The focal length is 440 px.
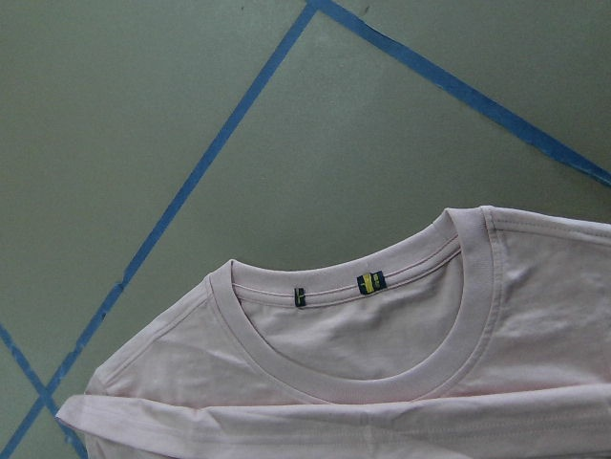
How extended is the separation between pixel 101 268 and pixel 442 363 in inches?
10.90

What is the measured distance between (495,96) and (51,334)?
0.396 m

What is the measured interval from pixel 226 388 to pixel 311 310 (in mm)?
87

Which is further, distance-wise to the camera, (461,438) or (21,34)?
(21,34)

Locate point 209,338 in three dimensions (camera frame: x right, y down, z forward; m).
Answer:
(-0.071, 0.081, 0.323)

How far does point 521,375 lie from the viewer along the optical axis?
0.808 ft

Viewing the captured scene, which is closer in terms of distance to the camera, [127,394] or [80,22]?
[127,394]

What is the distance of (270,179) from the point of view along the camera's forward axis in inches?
12.44

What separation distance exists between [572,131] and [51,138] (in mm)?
416

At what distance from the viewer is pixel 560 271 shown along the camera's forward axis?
9.59 inches

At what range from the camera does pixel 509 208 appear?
10.06 inches

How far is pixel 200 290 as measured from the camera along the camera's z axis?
329 mm

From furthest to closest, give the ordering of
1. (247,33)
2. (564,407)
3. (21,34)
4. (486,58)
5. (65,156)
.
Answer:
(21,34) → (65,156) → (247,33) → (486,58) → (564,407)

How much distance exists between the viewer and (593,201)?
0.787 ft

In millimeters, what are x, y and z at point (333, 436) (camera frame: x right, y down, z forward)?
(17, 133, 282)

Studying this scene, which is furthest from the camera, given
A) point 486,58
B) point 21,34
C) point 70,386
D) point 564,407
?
point 21,34

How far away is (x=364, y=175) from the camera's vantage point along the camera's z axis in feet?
0.952

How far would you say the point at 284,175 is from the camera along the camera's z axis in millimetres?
312

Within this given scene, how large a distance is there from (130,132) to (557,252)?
326 millimetres

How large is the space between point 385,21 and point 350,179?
10.7 cm

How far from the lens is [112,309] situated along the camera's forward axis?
36.0cm

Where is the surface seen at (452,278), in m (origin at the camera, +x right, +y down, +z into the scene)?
(0.087, 0.030, 0.265)

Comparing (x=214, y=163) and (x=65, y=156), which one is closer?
(x=214, y=163)
